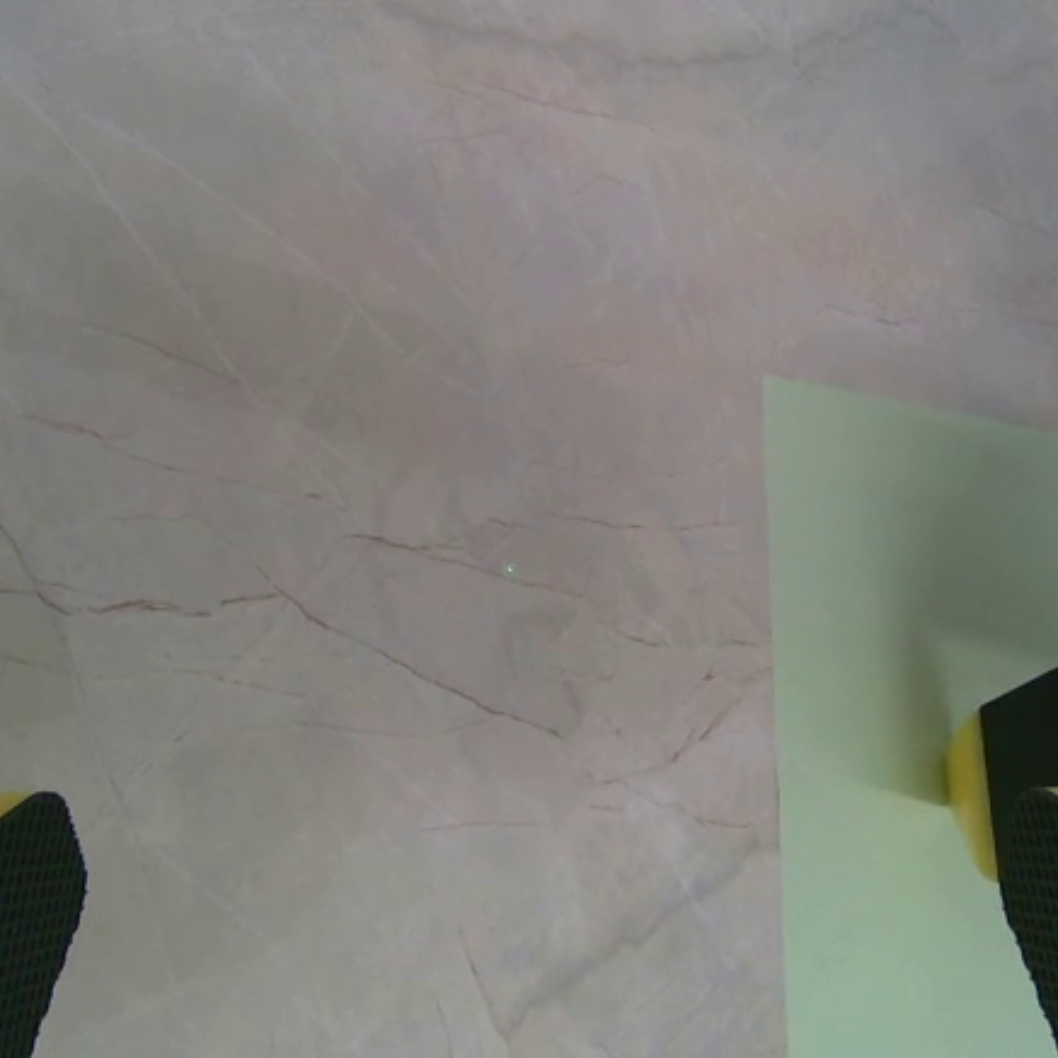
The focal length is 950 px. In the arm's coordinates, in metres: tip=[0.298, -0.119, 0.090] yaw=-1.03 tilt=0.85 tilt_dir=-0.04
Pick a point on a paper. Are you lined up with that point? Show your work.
Paper: pixel (957, 555)
Where the gripper would land if it went straight down: (296, 783)
Offset right in the image ≈ 0.171 m
Offset up in the image ≈ 0.048 m
Image right, in the arm's axes = (cos(yaw), sin(yaw)) = (cos(-1.03), sin(-1.03)) = (0.515, -0.857)
Image up, in the arm's axes = (-sin(yaw), cos(yaw)) = (0.857, 0.515)
Move = offset right * image right + offset up * image up = 0.171 * (0.515, -0.857) + 0.048 * (0.857, 0.515) = (0.129, -0.122) m
Goal = tip + move = (0.298, -0.119) + (0.129, -0.122) = (0.427, -0.241) m
Length of the move = sqrt(0.129^2 + (-0.122)^2) = 0.178 m
Lined up (within 0.02 m)? 0.178 >= 0.02, so no
